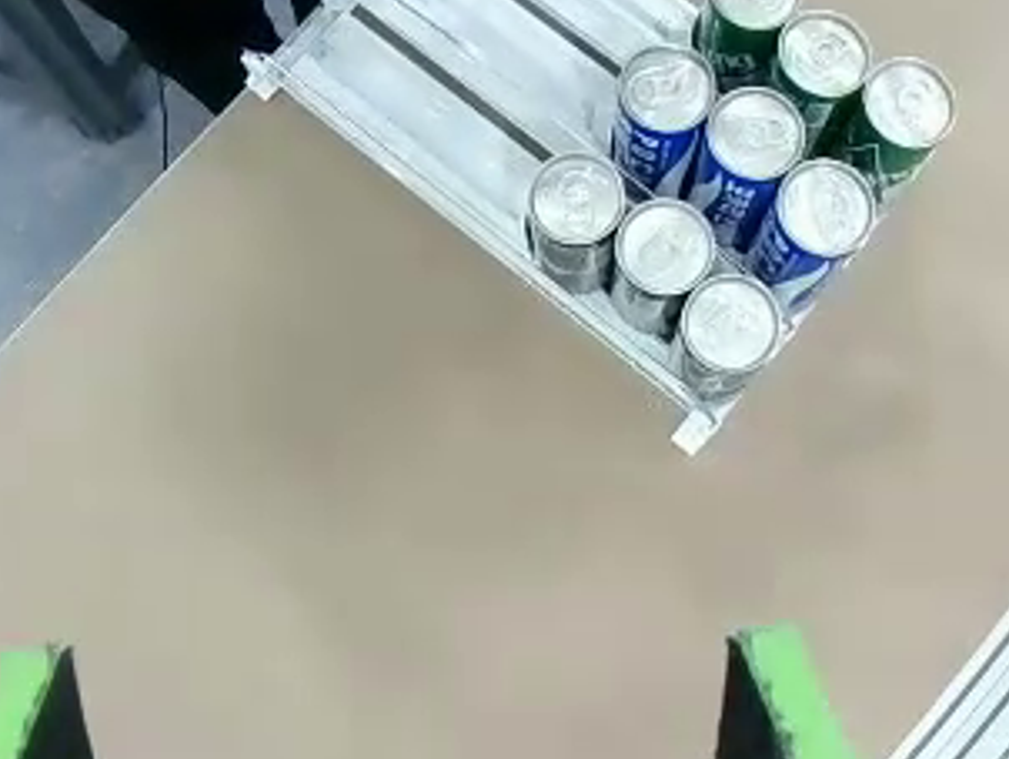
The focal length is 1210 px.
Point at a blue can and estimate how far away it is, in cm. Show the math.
Position in the image: (663, 91)
Opposite edges: (618, 115), (701, 125)
Apparent size = √((701 − 618)² + (125 − 115)²) = 84 px
True size ≈ 4.4 cm
Depth = focal length × true size / apparent size = 1210 × 4.4 / 84 = 63.4 cm
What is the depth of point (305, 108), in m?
0.786
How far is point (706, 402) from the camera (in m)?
0.689
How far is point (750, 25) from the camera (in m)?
0.618
